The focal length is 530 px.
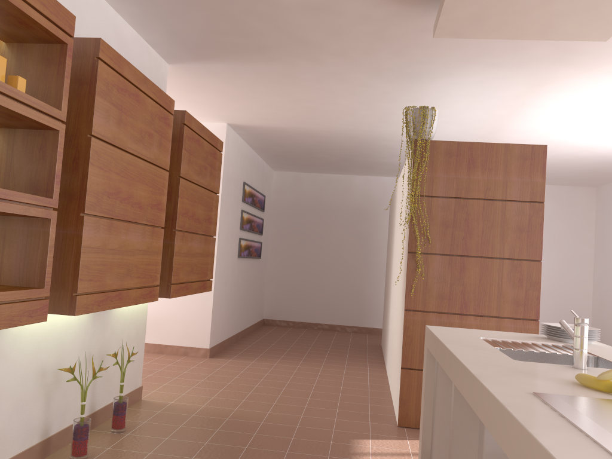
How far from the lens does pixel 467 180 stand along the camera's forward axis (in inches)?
145

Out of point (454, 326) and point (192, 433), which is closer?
point (192, 433)

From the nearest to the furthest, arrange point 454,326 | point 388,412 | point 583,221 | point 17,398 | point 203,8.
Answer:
point 17,398
point 203,8
point 454,326
point 388,412
point 583,221

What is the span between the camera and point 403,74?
153 inches

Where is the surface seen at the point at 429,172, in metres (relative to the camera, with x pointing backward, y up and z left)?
(-3.72, 0.40, -0.87)

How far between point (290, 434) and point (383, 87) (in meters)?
2.66

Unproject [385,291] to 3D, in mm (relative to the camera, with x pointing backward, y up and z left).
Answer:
(-6930, -817, -1043)

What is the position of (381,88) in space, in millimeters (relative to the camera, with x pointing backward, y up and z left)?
(-4223, 1121, -598)

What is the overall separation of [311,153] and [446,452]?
5.21 metres

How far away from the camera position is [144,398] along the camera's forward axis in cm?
389

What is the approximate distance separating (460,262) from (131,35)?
8.65 ft

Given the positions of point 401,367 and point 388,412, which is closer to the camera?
point 401,367

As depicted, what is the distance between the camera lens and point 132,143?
266 centimetres

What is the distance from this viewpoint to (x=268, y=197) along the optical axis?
27.2 feet

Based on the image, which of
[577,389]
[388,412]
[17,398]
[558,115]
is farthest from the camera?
[558,115]

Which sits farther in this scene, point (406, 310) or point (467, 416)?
point (406, 310)

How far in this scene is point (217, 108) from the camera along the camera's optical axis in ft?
16.8

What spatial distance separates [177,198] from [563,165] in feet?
17.2

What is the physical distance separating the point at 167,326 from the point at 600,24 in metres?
4.67

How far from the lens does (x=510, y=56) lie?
342 centimetres

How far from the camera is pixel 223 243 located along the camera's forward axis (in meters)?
5.87

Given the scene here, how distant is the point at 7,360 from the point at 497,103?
154 inches

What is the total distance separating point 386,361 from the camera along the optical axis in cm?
569
